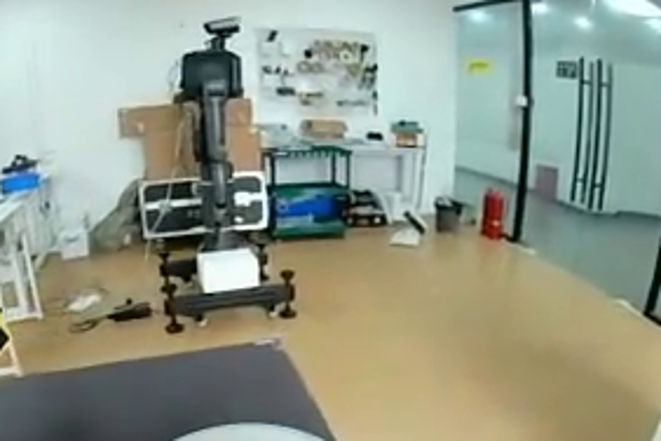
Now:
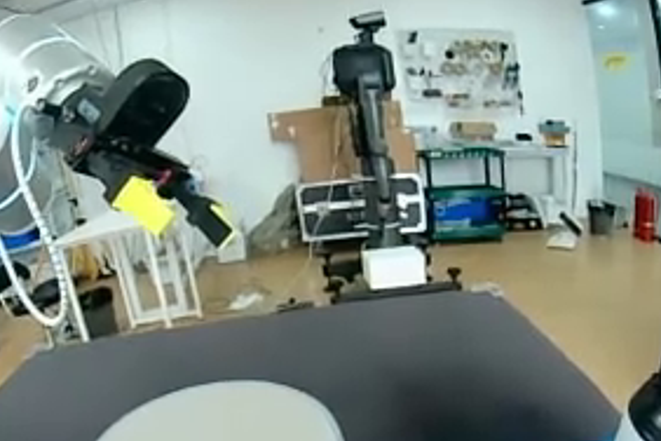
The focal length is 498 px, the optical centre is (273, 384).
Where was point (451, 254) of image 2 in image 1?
[290, 251]
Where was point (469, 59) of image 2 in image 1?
[328, 59]
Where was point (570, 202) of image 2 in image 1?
[416, 200]
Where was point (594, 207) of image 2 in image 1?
[441, 205]
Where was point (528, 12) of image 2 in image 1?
[395, 16]
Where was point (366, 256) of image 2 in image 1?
[201, 259]
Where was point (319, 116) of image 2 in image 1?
[169, 112]
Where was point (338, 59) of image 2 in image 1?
[187, 65]
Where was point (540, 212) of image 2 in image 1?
[385, 208]
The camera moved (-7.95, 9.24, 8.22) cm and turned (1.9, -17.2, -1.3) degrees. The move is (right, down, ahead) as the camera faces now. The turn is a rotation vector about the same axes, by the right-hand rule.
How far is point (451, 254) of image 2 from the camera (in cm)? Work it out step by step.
Same point in image 1: (290, 251)
Lens distortion: too large to triangulate
Estimated depth ~ 333.5 cm
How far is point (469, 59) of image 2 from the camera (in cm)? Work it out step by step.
Same point in image 1: (328, 59)
Lens distortion: too large to triangulate
Estimated depth ~ 341.9 cm
